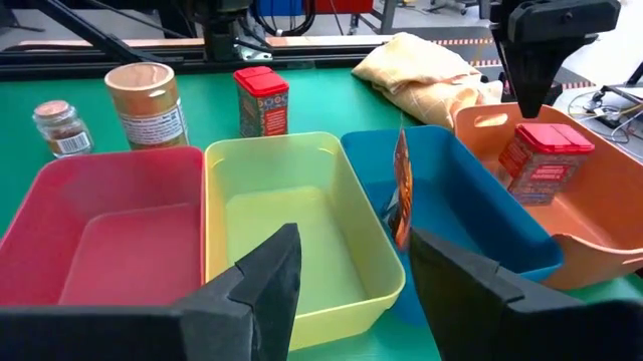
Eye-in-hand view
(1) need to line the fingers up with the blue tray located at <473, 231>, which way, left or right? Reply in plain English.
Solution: To reach the blue tray located at <473, 231>, the hand has to go right.
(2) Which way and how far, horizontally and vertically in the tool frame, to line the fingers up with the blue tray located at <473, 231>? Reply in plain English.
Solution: To center the blue tray located at <473, 231> on the tool axis, the gripper moves 13.8 cm right and 10.4 cm down.
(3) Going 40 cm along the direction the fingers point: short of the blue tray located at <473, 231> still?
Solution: no
